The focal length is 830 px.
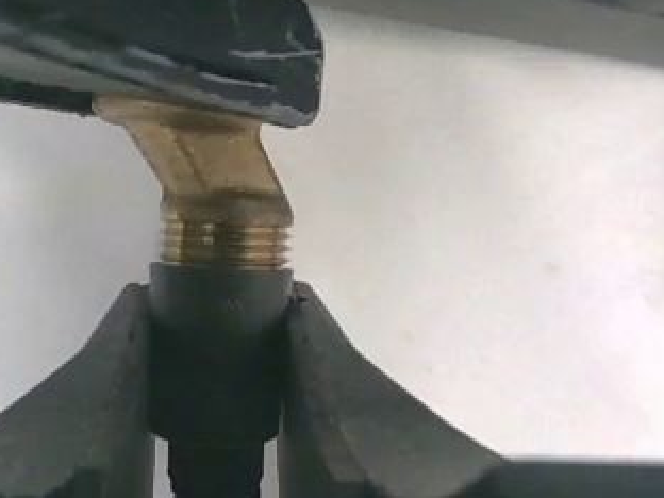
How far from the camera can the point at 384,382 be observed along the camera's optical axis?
10.1cm

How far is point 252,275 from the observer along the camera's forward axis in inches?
4.67

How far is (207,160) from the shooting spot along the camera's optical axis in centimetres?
11.4

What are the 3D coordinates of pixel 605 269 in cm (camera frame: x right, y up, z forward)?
(6.0, -0.4, 19.2)

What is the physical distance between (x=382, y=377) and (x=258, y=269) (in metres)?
0.027

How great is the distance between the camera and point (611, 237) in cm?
19.3

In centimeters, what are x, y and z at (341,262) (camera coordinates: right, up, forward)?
(0.2, -0.3, 17.3)

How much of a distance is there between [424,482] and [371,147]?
11.2 centimetres

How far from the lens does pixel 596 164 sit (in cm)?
19.2

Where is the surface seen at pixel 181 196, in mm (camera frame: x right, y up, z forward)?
(-21, 7, 115)

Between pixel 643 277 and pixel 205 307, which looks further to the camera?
pixel 643 277

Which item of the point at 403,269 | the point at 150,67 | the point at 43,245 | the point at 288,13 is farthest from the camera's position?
the point at 403,269

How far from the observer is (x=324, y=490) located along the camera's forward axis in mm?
81

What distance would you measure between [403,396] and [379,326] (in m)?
0.079

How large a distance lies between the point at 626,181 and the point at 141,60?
0.141m

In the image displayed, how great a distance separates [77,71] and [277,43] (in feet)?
0.109

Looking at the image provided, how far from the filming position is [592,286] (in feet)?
0.627

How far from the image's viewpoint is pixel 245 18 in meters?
0.099

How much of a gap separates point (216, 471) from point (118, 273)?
2.03 inches

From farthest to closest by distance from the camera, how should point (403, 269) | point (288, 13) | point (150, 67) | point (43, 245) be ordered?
point (403, 269), point (43, 245), point (288, 13), point (150, 67)

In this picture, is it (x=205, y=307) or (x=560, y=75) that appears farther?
(x=560, y=75)

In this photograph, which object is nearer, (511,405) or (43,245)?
(43,245)

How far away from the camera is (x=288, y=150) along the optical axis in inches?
6.65
